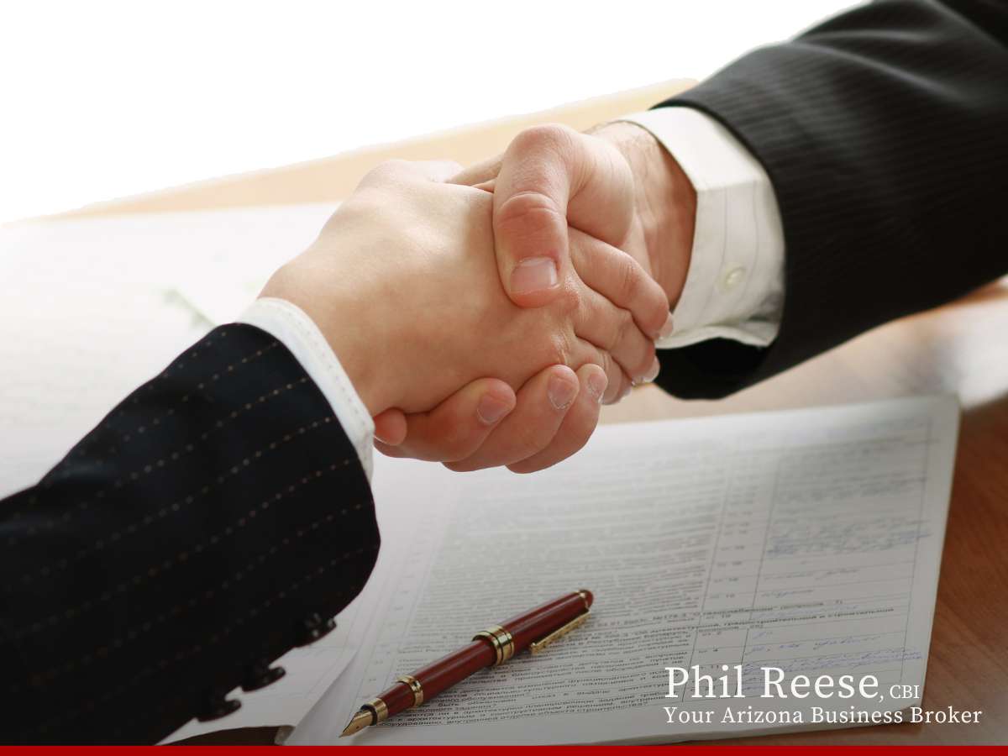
**Question:** Distance from camera: which is greater, the white dress shirt cuff at (724, 233) or the fountain pen?
A. the white dress shirt cuff
B. the fountain pen
**Answer:** A

**Question:** Can you estimate how far the white dress shirt cuff at (724, 233) is from the fountain pen at (477, 657)?
A. 47 millimetres
B. 221 millimetres
C. 132 millimetres
D. 79 millimetres
**Answer:** B

